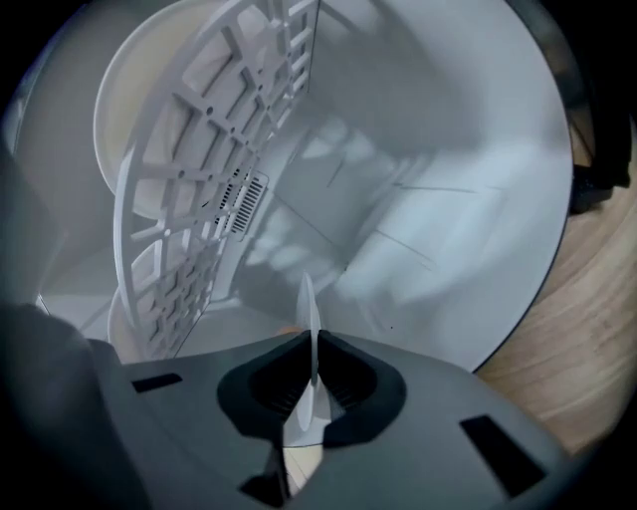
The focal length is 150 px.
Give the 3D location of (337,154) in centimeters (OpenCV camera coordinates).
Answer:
(2.8, -14.1, 18.2)

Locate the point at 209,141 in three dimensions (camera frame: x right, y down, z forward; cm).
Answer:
(-6.9, -7.4, 6.9)

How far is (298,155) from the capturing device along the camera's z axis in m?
0.18

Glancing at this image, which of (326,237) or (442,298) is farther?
(326,237)

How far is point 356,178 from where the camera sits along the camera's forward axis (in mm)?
195

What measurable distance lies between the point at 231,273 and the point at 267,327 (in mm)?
120

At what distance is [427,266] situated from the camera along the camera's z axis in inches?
3.89

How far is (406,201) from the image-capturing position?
14.5 centimetres

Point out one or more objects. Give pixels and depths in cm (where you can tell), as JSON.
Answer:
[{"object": "white grid shelf", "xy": [199, 189], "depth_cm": 8.6}, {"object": "white plate", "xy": [308, 298]}, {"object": "wooden table", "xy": [587, 339]}]

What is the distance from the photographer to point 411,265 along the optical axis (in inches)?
4.47

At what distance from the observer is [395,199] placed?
16.4 centimetres

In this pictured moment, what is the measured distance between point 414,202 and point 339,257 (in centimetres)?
13.4

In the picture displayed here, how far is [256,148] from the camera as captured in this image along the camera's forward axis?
0.417 feet

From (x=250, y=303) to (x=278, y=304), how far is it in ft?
0.17

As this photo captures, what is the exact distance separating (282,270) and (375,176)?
0.668 ft

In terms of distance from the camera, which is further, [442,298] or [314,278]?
[314,278]

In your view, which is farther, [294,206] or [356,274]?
[294,206]

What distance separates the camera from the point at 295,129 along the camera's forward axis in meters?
0.16
